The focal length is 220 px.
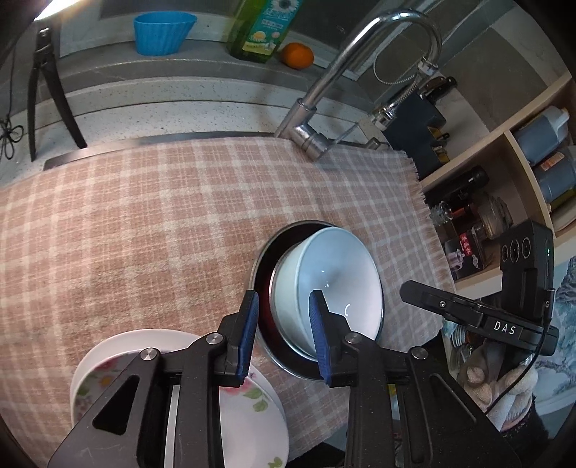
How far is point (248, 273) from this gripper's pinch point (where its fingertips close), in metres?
0.101

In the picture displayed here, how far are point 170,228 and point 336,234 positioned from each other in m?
0.159

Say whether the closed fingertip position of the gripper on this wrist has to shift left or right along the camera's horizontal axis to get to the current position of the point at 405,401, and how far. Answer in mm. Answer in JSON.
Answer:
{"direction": "right", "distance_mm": 37}

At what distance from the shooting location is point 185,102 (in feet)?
1.038

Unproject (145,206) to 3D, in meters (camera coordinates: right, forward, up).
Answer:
(-0.146, 0.198, 0.034)

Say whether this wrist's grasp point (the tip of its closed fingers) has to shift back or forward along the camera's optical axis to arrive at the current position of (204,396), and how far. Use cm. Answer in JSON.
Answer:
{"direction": "back", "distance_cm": 8.2}

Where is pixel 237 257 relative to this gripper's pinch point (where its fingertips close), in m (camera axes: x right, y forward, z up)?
(-0.048, 0.095, 0.015)

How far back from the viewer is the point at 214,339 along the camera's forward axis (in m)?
0.077

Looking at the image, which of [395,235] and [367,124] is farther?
[367,124]

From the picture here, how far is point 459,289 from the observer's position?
430 millimetres

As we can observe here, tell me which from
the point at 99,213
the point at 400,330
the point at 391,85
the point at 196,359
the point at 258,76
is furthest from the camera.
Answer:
the point at 391,85

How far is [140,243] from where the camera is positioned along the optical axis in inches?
7.23

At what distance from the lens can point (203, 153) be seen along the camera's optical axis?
0.259 m

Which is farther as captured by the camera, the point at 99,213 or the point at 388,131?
the point at 388,131

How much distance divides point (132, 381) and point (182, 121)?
0.365 m

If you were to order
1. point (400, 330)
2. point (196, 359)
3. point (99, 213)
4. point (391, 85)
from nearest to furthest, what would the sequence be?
point (196, 359) < point (99, 213) < point (400, 330) < point (391, 85)

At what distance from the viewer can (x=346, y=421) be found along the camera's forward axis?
207 millimetres

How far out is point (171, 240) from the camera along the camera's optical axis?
7.85 inches

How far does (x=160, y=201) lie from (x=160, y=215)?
0.66 inches

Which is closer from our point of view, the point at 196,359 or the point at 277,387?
the point at 196,359

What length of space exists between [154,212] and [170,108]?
0.754 ft

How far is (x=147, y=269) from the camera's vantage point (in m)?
0.178

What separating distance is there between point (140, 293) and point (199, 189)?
0.430 ft

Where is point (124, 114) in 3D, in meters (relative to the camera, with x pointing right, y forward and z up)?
(-0.265, 0.251, 0.206)

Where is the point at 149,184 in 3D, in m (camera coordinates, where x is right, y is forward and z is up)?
(-0.149, 0.208, 0.060)

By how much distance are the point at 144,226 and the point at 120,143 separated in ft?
0.525

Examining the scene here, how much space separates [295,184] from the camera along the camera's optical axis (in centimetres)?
30.5
